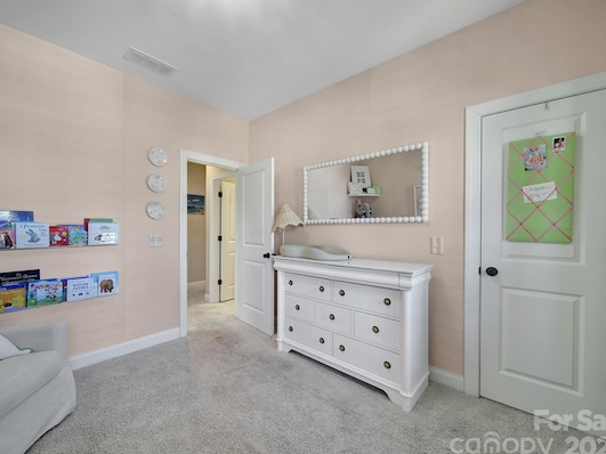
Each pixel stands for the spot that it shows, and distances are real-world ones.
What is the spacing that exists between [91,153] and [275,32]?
193cm

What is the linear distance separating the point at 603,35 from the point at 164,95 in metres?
3.46

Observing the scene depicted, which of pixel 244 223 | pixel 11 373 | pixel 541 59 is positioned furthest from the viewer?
pixel 244 223

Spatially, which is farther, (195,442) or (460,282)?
(460,282)

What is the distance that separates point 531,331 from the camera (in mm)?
1881

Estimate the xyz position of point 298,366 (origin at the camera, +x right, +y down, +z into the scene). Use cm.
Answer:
(-5, 127, 238)

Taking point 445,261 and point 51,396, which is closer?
point 51,396

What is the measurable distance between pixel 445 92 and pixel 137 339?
358 cm

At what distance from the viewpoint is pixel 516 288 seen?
1.93 metres

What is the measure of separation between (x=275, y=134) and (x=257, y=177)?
0.63m

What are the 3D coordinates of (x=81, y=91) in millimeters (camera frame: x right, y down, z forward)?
(-1996, -1210, 2298)

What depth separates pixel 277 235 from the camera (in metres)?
3.37

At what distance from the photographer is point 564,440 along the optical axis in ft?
5.40

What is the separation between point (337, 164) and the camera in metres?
2.79

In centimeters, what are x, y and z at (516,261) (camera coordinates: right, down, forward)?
(145, 24, 193)

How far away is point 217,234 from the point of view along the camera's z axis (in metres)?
4.38

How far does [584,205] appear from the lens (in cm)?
172

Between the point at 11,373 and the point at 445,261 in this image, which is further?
the point at 445,261

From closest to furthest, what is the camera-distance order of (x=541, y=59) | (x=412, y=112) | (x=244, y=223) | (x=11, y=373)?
(x=11, y=373) → (x=541, y=59) → (x=412, y=112) → (x=244, y=223)

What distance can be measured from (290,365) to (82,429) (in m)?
1.51

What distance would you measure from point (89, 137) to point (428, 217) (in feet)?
10.0

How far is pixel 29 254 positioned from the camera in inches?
78.9

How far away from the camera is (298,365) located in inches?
94.7
